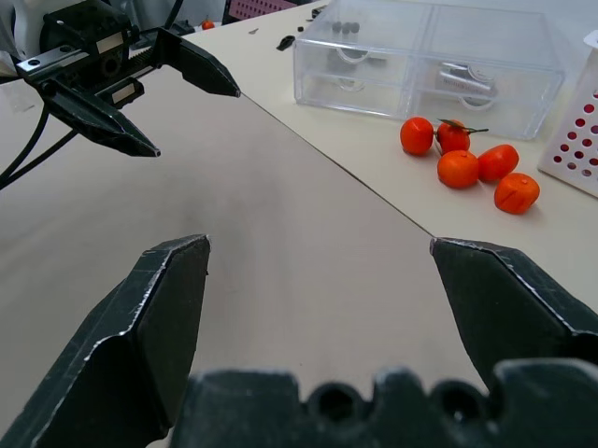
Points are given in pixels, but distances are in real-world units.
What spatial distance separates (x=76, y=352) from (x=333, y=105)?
19.00 inches

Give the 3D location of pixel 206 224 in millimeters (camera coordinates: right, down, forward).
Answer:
(-84, 1, 344)

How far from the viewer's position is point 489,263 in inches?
3.00

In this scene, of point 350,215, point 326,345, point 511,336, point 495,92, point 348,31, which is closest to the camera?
point 511,336

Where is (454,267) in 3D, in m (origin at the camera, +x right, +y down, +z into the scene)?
(0.039, 0.011, 0.091)

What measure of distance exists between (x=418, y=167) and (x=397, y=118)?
102 millimetres

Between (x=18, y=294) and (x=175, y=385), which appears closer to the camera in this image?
(x=175, y=385)

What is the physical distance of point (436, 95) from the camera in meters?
0.449

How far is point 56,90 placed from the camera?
0.193 meters

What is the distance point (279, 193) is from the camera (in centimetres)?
37.7

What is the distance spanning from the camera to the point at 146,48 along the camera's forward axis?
0.824 feet

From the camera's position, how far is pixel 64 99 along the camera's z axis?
0.629 feet

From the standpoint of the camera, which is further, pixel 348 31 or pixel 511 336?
pixel 348 31

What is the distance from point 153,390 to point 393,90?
1.532 ft

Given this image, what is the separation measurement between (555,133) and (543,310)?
396 millimetres

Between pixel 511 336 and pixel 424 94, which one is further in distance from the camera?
pixel 424 94

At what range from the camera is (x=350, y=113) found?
1.619 ft

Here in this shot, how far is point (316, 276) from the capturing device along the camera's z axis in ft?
1.005

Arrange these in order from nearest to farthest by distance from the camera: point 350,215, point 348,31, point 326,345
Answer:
point 326,345 → point 350,215 → point 348,31

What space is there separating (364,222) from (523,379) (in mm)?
305

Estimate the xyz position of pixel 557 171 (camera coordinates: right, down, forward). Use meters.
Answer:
(0.276, -0.056, 0.387)

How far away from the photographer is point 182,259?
0.263 feet

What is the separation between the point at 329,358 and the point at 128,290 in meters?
0.216
